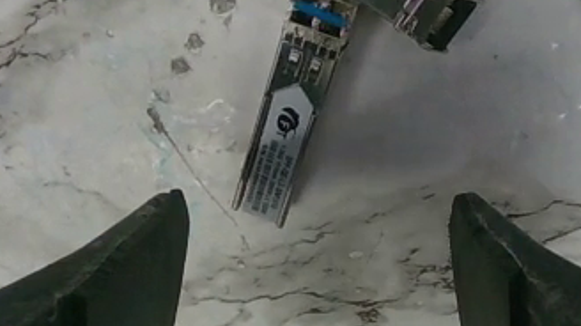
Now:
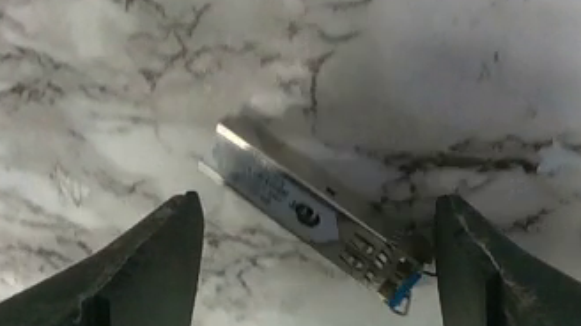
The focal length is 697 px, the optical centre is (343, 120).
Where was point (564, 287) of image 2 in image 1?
on the gripper
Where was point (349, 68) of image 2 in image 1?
out of view
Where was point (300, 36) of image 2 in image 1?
out of view
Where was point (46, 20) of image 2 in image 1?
out of view
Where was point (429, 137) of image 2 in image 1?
out of view
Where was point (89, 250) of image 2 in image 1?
out of view
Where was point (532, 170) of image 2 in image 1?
out of view
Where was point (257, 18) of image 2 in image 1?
out of view
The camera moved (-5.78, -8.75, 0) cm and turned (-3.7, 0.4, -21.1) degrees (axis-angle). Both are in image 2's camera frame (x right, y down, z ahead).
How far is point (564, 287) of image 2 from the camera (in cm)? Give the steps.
Same point in image 1: it moves with the camera, so can't triangulate
Depth ≈ 9.3 cm
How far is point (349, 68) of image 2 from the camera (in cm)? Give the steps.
Same point in image 1: out of view, so can't triangulate
Depth ≈ 14.8 cm
